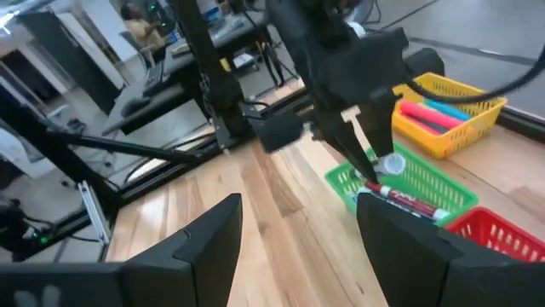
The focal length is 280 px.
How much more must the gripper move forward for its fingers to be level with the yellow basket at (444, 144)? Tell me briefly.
26.3 cm or so.

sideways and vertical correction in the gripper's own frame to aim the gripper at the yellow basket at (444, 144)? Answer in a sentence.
It's 22.4 cm right and 6.4 cm down in the gripper's frame.

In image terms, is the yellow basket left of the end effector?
No

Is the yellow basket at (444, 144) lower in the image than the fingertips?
No.

